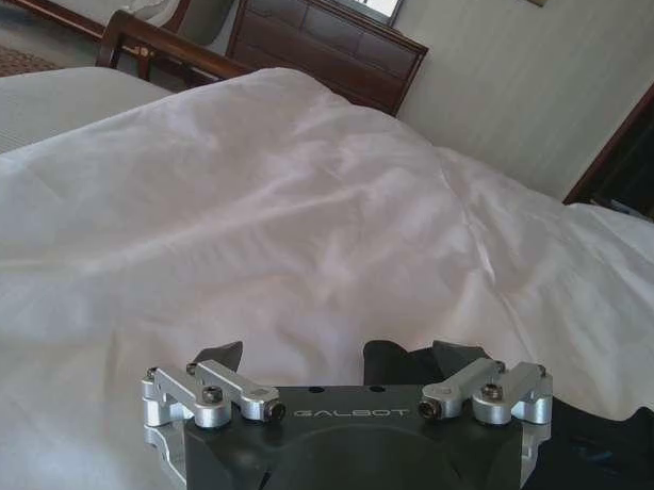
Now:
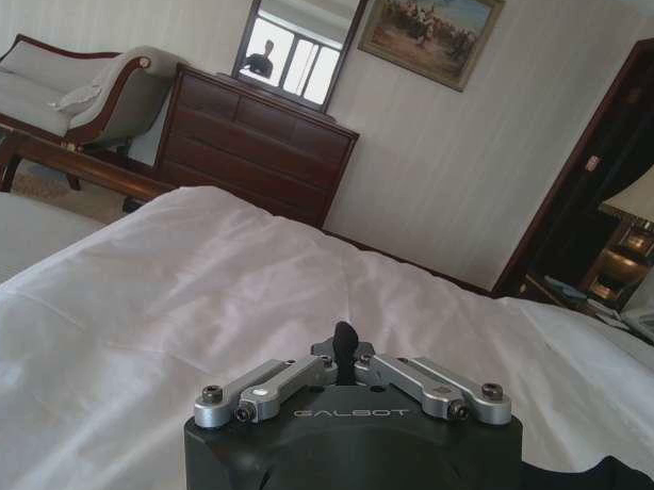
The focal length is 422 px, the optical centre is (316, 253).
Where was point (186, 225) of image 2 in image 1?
[291, 92]
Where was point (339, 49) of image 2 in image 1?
out of view
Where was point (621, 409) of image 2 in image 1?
out of view
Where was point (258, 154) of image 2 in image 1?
[323, 67]
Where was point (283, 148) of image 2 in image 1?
[349, 61]
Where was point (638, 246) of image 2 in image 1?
out of view
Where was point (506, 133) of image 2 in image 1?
[585, 53]
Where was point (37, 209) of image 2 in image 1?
[144, 84]
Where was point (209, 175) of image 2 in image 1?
hidden
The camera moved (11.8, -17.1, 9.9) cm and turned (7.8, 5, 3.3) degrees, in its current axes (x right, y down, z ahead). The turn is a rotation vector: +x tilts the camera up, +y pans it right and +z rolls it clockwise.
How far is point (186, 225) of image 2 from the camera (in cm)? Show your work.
Match in image 1: (291, 92)
Lens distortion: small
Corrected for the turn = (291, 92) rotated by (-7.8, -5, -3.3) degrees = (248, 156)
Parallax in y = 156 − 225 = -69 px
Pixels from centre = 156 − 253 = -97 px
Depth = (focal length × move down − pixels from centre × move ahead) ÷ parallax = (422 × (-17.1) − (-97) × 9.9) ÷ (-69) = (-7216.2 − (-960.3)) ÷ (-69) = -6255.9 ÷ (-69) = 90.7 cm
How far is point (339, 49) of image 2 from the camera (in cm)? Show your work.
Match in image 1: out of view, so can't triangulate
Depth ≈ 284.8 cm
